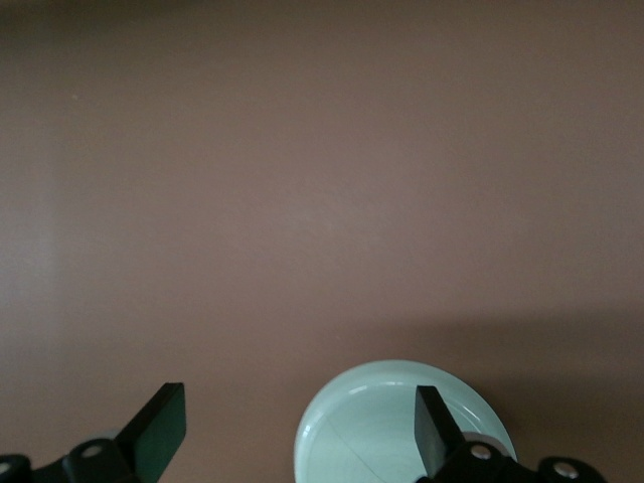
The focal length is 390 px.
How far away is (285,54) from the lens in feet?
1.15

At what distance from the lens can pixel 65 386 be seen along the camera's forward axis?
38.9 cm

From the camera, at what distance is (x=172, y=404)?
0.454ft

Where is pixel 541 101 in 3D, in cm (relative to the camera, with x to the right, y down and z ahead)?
(16.9, -11.3, 30.1)

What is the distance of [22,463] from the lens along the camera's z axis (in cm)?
9.8

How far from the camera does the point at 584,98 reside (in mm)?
295

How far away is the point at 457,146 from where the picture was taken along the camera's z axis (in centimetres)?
31.4

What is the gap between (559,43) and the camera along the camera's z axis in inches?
11.80

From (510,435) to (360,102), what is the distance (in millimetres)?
293

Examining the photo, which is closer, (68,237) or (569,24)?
(569,24)

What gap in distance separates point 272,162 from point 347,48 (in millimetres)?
118

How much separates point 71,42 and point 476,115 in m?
0.41

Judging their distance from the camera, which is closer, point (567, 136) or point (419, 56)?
point (567, 136)

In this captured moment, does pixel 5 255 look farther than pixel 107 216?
Yes

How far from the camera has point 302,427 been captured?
0.32 m

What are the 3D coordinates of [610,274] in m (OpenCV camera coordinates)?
(0.211, 0.021, 0.286)

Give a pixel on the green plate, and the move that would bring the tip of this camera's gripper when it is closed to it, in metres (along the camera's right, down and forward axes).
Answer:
(372, 427), offset (0.047, 0.077, 0.133)

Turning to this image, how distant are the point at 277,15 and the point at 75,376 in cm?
40.0
